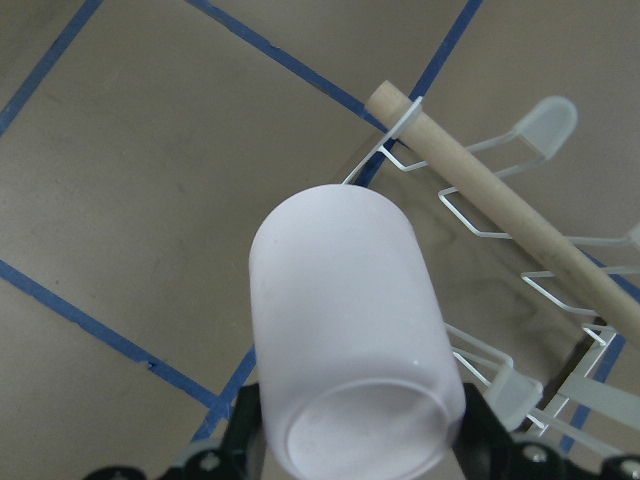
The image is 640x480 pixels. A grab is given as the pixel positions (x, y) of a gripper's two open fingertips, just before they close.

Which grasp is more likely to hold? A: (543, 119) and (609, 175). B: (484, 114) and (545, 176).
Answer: B

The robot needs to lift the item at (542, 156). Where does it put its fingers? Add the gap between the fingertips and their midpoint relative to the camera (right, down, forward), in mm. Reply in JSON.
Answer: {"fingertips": [[480, 114], [548, 169]], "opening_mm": 43, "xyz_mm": [93, -47, 225]}

